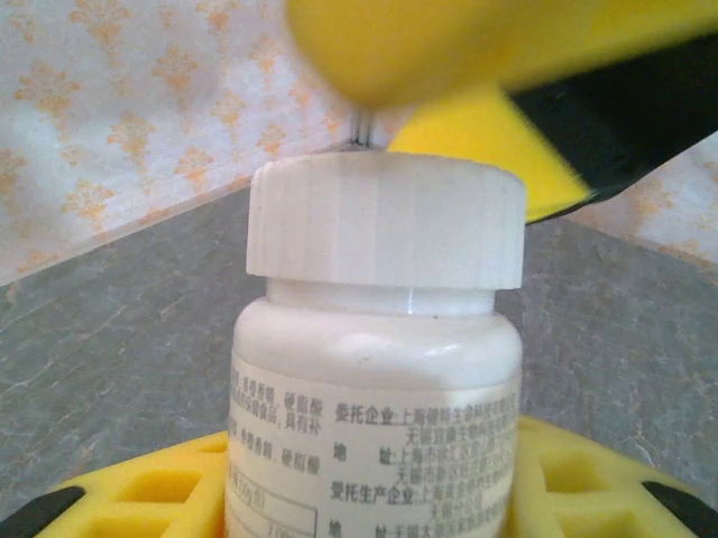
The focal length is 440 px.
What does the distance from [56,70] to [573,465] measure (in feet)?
1.809

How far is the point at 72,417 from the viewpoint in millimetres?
326

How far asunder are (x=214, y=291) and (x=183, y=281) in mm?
38

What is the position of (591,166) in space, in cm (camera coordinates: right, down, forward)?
(6.5, -2.8, 11.9)

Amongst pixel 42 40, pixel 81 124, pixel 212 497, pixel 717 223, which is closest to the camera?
pixel 212 497

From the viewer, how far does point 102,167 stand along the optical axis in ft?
1.680

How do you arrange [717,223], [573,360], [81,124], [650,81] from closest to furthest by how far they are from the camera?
[650,81], [573,360], [81,124], [717,223]

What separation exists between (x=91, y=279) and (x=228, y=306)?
0.503ft

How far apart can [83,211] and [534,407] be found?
52.1 centimetres

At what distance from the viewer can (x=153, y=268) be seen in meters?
0.475

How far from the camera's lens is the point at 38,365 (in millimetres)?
363

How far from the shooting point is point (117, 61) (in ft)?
1.574

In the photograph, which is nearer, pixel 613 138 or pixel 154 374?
pixel 613 138

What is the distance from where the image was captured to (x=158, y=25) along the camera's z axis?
49.8 cm

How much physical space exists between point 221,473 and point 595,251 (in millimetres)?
575

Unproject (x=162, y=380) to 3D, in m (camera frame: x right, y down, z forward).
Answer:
(-0.156, 0.090, 0.357)

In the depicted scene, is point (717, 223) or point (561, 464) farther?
point (717, 223)

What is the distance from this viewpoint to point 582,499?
0.184 ft

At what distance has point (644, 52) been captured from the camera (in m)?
0.101

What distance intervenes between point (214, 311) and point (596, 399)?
0.347 metres

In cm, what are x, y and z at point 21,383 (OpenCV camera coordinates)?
(-26.4, 9.1, 34.7)

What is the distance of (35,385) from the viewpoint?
347mm
